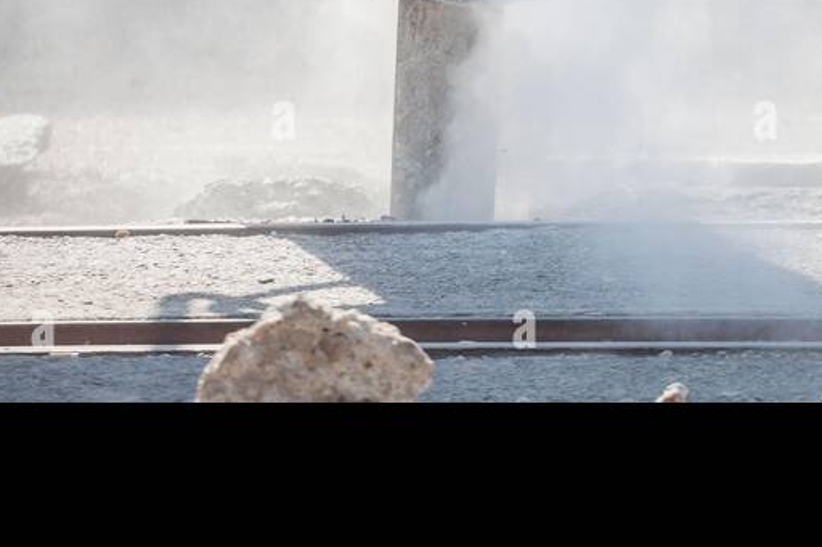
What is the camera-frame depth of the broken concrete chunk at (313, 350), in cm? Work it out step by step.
Edges: (202, 368), (434, 368)
Physical span across the view: about 28.6 cm
Span in pixels = 434 - 202 = 232 px
Focal length: about 4990 px
Distance = focal length * physical span / span in pixels = 4990 * 28.6 / 232 = 615.1 cm
